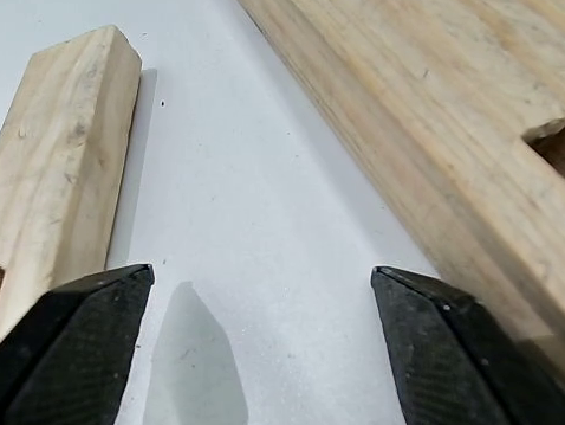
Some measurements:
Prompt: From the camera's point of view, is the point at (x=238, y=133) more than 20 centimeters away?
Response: No.

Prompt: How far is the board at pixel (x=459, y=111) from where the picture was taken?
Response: Around 8.6 centimeters.

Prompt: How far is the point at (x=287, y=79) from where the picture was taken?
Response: Around 15.3 centimeters.

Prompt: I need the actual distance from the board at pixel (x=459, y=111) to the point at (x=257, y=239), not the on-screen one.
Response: Around 6.4 centimeters.

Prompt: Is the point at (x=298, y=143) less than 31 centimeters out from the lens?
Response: Yes.

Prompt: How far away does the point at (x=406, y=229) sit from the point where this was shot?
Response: Around 10.7 centimeters.

